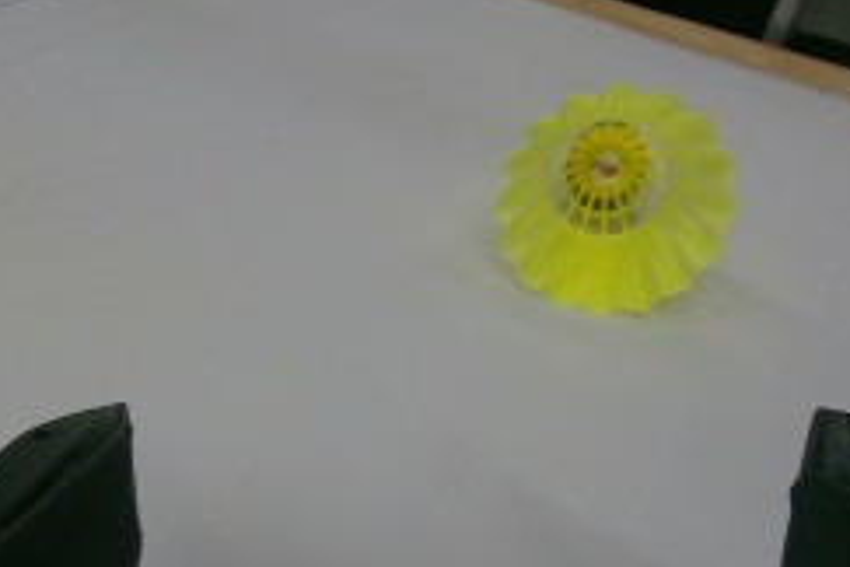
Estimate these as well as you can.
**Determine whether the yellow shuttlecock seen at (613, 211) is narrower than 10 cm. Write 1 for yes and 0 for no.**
1

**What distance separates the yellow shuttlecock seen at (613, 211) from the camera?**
22.0 cm

